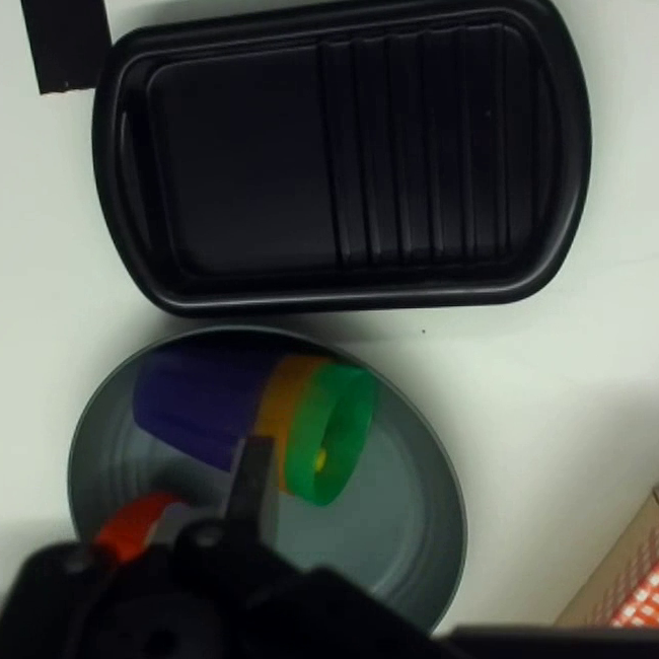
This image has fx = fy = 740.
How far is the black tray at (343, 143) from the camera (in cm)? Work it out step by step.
Physical size ~ 25.6 cm
Edges: (94, 166), (590, 145)
Apparent size = sqrt((590 - 94)**2 + (166 - 145)**2) = 496 px
Depth = focal length * physical size / apparent size = 740 * 25.6 / 496 = 38.2 cm
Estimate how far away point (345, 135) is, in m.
0.398
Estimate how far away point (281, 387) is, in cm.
38.6
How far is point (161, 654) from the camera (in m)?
0.115
